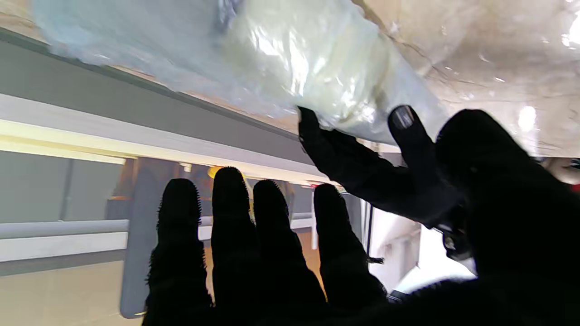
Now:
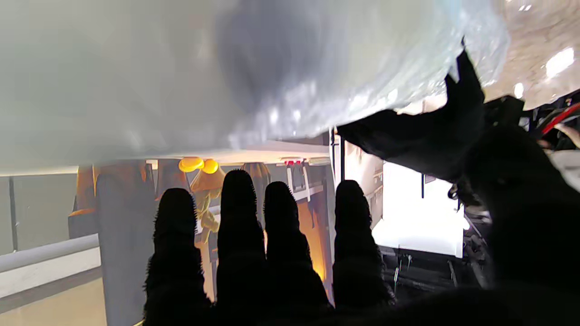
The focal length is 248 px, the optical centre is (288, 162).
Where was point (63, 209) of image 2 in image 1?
[105, 193]
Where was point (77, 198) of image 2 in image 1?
[117, 186]
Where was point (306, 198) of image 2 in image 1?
hidden
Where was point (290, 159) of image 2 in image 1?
[317, 183]
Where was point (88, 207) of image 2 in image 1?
[125, 195]
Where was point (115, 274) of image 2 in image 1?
[135, 260]
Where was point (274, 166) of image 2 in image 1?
[299, 187]
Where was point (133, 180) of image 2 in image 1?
[166, 178]
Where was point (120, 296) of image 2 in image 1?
[135, 281]
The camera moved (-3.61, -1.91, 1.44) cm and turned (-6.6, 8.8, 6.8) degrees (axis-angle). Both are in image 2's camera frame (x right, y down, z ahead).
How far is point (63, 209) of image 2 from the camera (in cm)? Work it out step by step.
Match in image 1: (105, 193)
Lens distortion: small
With the camera's turn undone = (105, 193) rotated by (6.6, -8.8, -6.8) degrees = (46, 193)
Parallax in x = 46 - 63 = -17 px
Pixels from centre = 46 - 288 = -242 px
Depth = (focal length * move right - pixels from centre * move ahead) / parallax = (248 * (-3.61) - (-242) * 1.44) / (-17) = (-895.28 - (-348.48)) / (-17) = -546.8 / (-17) = 32.2 cm
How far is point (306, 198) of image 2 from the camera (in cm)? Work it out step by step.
Match in image 1: hidden, so can't triangulate
Estimated depth ~ 91.5 cm
